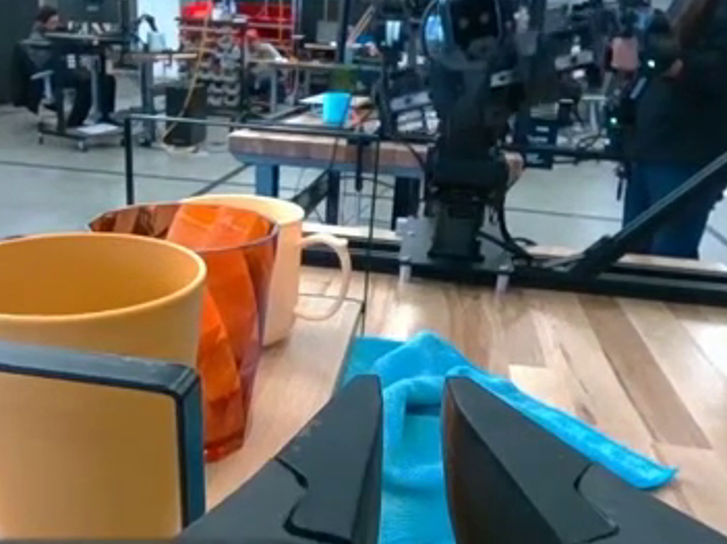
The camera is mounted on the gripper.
Looking at this photo, what's the depth of the amber-brown cup located at (237, 319)? Use a full sentence.

Relative to the camera, the amber-brown cup located at (237, 319) sits at a depth of 31.5 centimetres.

If you measured straight from the surface at (529, 391) to the amber-brown cup located at (237, 319) with a ruler, what would you get? Reply in plain English.

Straight-line distance, the surface at (529, 391) to the amber-brown cup located at (237, 319): 28.8 centimetres.

Compute the depth of the surface at (129, 449) in camera coordinates. Use a full sentence.

The distance between the lens and the surface at (129, 449) is 18.5 centimetres.

Need depth of the surface at (313, 276) from the camera. Use a full sentence.

In this image, the depth of the surface at (313, 276) is roughly 75.1 centimetres.

Could you estimate how far the surface at (77, 418) is from the camera? Use a full sentence.

By my estimate, the surface at (77, 418) is 18.1 centimetres from the camera.

The surface at (148, 36): less than 300 centimetres from camera?

No.

